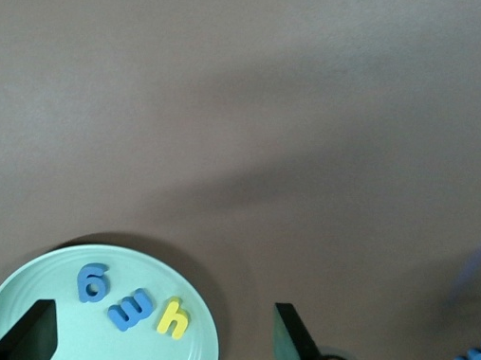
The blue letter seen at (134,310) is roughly 2.4 cm across.
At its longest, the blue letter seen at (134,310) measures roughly 3.9 cm.
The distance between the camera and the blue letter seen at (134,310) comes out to 31.7 cm.
